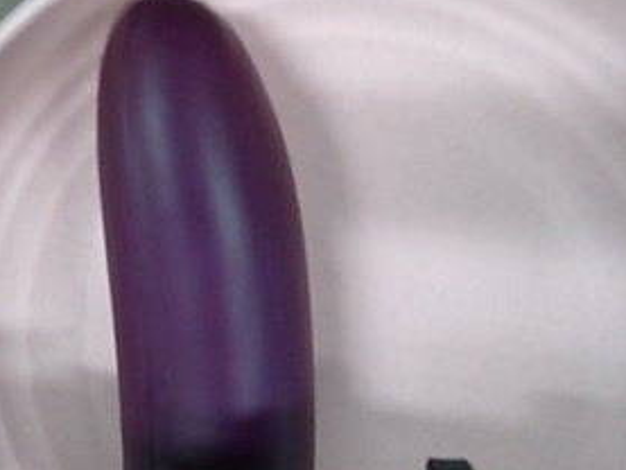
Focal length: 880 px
Say which is nearer to the lens: the spot at (188,247) or the spot at (428,105).
spot at (188,247)

Could you estimate how far the spot at (12,141) is from the camera (inches)?
7.1

From where this photo was taken, how far away is the spot at (256,218) (inches)?
6.2

